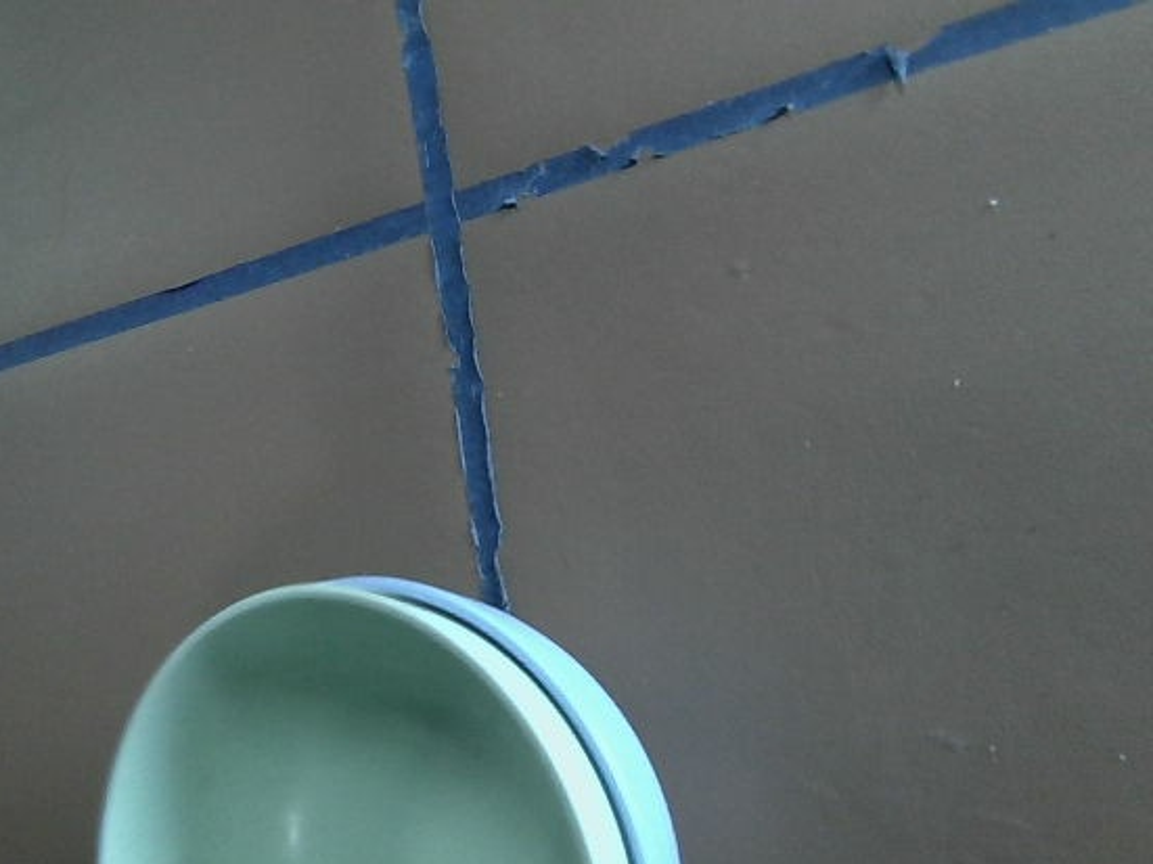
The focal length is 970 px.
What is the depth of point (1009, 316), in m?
0.23
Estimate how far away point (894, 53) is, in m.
0.24
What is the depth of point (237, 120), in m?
0.32
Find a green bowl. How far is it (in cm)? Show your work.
Location: (354, 806)
Edges: (107, 794), (605, 794)
Apparent size = 605 - 107 = 498 px
Physical size: about 12.1 cm
Distance = focal length * physical size / apparent size = 970 * 12.1 / 498 = 23.6 cm
